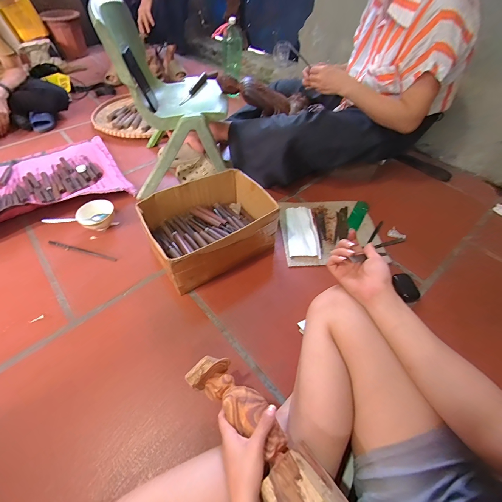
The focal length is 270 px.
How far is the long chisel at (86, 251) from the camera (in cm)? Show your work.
Edges: (48, 242), (117, 260)
True size ≈ 21.0 cm
Apparent size = √((117 − 48)² + (260 − 242)²) = 71 px
Depth = focal length × true size ÷ apparent size = 270 × 21.0 ÷ 71 = 79.9 cm
